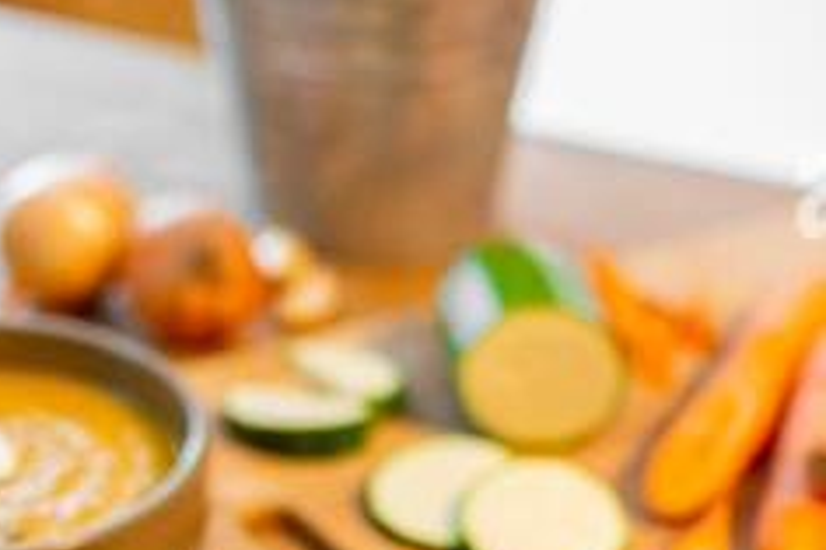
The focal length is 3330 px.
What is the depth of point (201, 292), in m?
1.181
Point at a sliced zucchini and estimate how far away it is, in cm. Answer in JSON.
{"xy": [530, 348], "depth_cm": 111.9}
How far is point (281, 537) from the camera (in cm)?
109.8
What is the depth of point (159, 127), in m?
1.395
